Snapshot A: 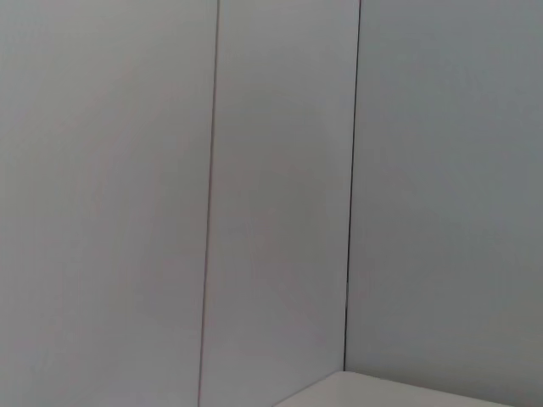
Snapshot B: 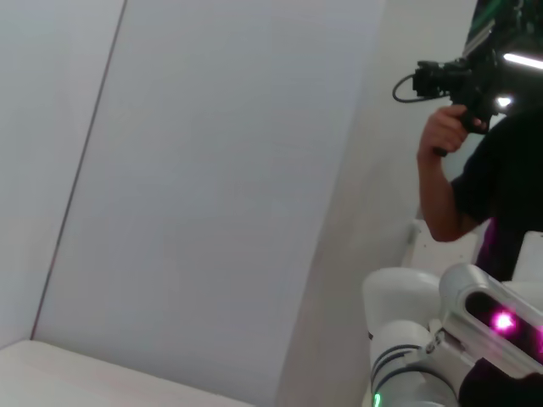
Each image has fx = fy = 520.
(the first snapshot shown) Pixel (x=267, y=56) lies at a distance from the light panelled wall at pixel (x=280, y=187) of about 170 millimeters.
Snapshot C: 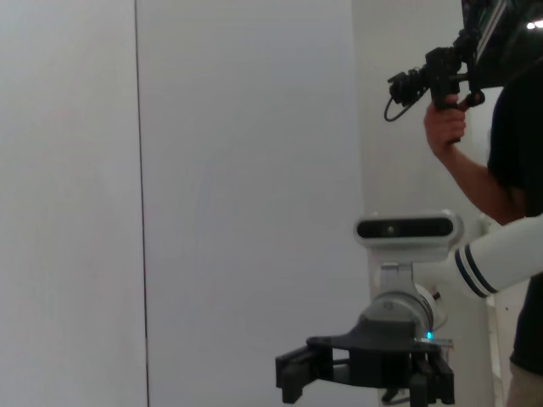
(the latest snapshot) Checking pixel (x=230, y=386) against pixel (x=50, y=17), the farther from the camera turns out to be pixel (x=230, y=386).
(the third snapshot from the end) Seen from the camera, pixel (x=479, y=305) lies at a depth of 772 millimeters.
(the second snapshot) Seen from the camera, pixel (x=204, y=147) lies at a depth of 764 millimeters.
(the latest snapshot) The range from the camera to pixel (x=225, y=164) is 872 millimeters.
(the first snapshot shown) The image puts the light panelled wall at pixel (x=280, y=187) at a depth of 692 millimeters.
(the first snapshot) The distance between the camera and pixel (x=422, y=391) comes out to 783 millimeters.
